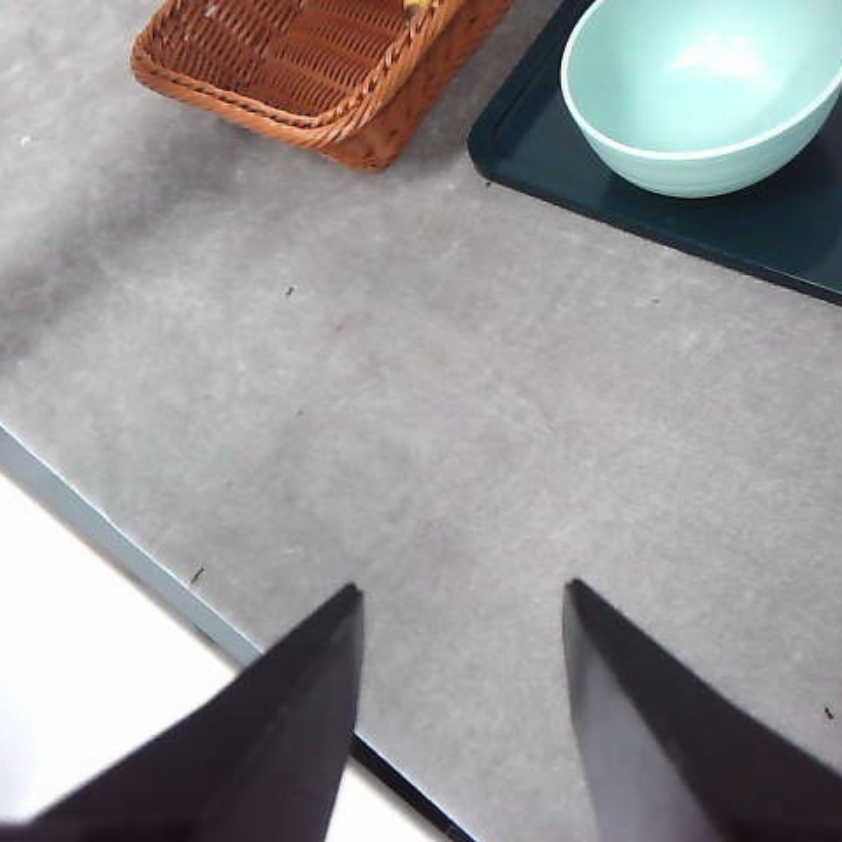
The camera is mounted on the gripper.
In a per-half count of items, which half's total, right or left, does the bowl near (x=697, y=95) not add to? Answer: Left.
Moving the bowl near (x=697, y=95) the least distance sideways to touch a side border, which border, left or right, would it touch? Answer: Right.
